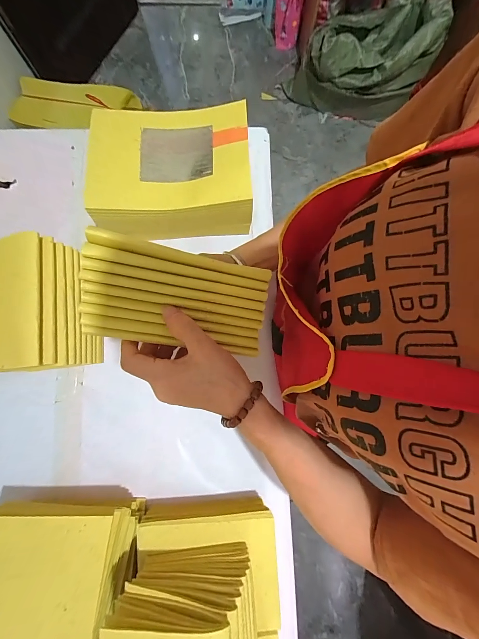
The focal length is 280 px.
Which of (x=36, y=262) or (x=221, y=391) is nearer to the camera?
(x=221, y=391)

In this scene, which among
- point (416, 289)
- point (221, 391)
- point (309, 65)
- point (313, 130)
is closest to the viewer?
point (416, 289)

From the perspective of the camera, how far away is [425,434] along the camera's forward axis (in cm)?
15.0

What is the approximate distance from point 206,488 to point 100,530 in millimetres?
141

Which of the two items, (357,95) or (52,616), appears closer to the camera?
(52,616)

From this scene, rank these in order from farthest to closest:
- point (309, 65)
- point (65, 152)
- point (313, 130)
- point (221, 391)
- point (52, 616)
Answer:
point (313, 130)
point (309, 65)
point (65, 152)
point (52, 616)
point (221, 391)

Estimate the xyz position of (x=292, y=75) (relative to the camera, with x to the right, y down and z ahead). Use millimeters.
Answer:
(309, -1422, 1648)

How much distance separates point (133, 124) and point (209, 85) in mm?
1599

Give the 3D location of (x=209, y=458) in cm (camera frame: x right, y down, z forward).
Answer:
(-4.4, 20.5, 41.9)

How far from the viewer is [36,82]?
123.2 cm

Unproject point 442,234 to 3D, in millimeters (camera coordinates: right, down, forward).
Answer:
(111, -46, 154)

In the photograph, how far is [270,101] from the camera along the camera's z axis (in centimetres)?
161.6

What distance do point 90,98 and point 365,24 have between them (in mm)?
1328

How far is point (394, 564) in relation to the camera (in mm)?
220

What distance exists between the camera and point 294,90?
5.304 feet

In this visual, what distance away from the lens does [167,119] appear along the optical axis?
1.369 feet

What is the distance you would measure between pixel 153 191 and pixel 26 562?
1.508 ft

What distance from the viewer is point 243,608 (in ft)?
0.842

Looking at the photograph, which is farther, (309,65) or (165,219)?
(309,65)

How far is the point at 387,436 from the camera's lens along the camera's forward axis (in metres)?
0.165

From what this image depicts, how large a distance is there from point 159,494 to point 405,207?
45.1 cm

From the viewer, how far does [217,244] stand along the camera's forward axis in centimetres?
48.1

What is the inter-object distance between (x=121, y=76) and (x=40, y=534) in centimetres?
217.6
